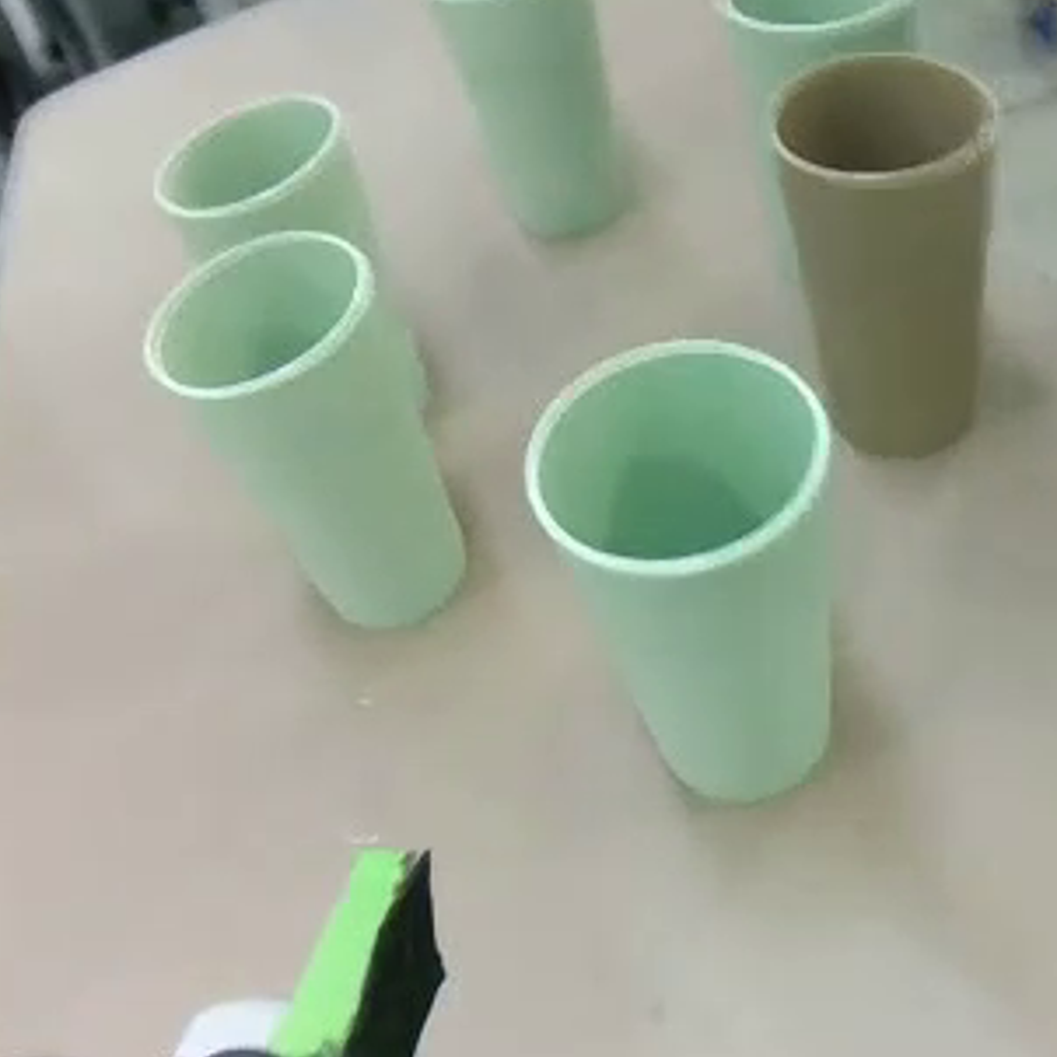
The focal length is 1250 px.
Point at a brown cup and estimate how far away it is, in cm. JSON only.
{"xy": [890, 131], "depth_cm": 49.5}
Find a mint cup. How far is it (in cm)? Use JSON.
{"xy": [673, 470], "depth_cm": 41.9}
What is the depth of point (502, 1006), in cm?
42.1
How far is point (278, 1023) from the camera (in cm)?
9.8
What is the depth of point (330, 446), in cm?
44.7
